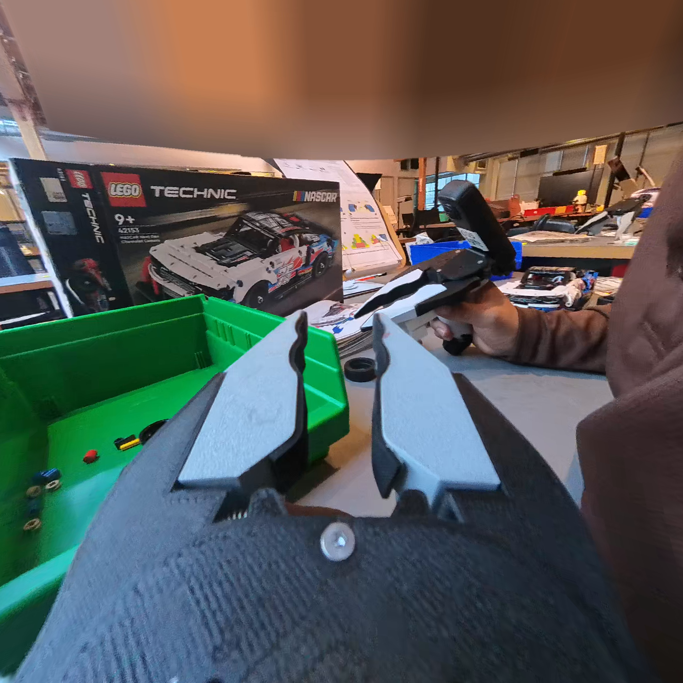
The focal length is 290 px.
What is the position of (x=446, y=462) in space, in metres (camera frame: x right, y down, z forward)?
(0.025, 0.028, 0.067)

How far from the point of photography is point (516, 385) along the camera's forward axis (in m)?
0.314

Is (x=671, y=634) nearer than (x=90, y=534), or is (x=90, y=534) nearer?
(x=90, y=534)

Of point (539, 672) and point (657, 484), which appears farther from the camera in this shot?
point (657, 484)

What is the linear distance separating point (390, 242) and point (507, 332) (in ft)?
1.991

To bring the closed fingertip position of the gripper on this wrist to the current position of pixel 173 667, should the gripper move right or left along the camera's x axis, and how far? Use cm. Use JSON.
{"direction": "left", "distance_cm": 2.2}

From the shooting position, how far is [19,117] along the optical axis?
4.195m

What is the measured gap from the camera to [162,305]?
367mm

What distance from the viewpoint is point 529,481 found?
2.47 inches

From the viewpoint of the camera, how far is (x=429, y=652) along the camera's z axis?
0.039 meters

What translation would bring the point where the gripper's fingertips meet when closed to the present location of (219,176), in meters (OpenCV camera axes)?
(-0.187, -0.238, 0.287)

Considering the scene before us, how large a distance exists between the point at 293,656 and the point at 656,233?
0.258 m

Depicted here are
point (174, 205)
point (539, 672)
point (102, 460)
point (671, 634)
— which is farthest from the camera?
point (174, 205)

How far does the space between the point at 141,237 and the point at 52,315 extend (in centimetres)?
155.5

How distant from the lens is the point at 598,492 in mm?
137

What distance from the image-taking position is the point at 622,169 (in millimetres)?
2605

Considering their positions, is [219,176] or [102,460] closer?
[102,460]

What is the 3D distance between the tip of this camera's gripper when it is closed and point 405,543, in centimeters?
11.5

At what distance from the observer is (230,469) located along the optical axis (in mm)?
65

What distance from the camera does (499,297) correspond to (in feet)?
1.110

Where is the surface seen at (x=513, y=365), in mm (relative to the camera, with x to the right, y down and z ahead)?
(216, 30, 358)

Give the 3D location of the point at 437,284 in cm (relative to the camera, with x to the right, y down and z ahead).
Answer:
(10.8, -6.4, 32.2)

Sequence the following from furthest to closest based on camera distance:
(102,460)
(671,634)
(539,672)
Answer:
(102,460), (671,634), (539,672)

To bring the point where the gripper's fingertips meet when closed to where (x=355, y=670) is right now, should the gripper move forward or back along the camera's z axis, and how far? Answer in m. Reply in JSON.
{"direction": "back", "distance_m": 0.115}

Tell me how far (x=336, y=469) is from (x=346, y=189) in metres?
0.807

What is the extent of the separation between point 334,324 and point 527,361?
27.0 cm
